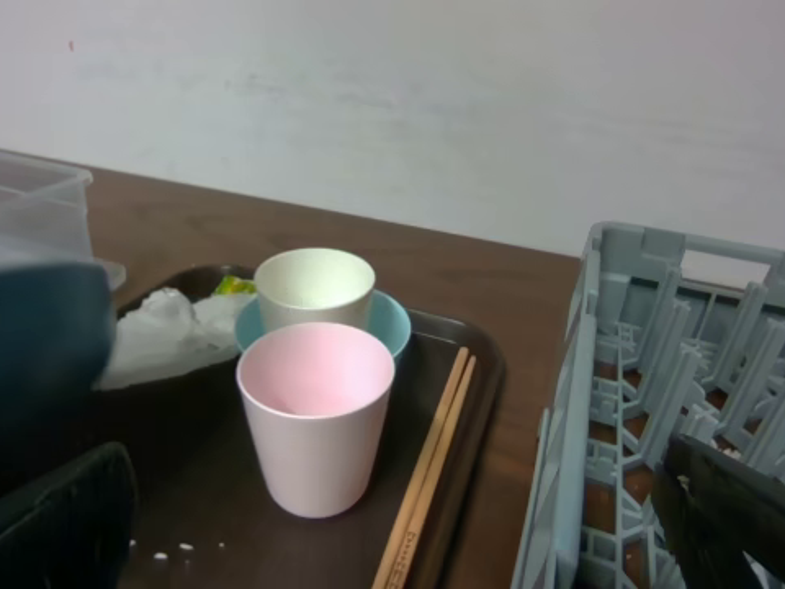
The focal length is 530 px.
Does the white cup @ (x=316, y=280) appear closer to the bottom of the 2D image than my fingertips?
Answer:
No.
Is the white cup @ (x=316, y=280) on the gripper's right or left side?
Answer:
From what I can see, left.
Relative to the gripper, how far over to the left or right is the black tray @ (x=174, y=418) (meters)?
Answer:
Around 0.138 meters to the left.
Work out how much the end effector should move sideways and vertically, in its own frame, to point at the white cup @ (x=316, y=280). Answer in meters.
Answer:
Move the gripper 0.048 meters to the left and 0.070 meters down.
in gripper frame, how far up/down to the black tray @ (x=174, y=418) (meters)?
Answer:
The gripper should go 0.144 meters down.
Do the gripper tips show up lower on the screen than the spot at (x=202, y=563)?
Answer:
No.
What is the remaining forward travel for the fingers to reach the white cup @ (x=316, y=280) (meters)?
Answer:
0.256 meters ahead.
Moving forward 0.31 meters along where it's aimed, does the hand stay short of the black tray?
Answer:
no
